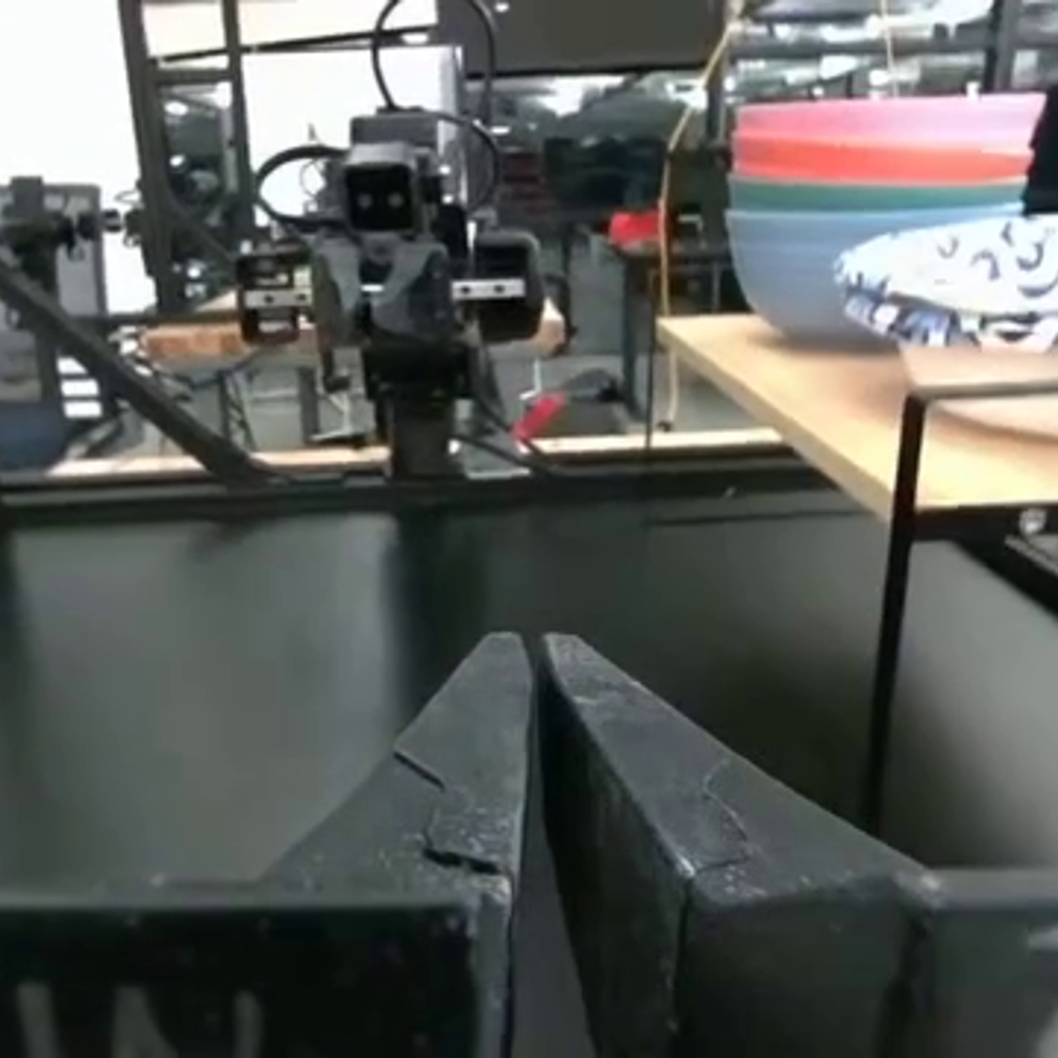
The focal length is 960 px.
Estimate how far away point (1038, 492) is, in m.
0.28
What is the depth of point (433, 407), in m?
0.76
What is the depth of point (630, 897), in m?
0.07
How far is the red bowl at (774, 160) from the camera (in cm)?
45.1
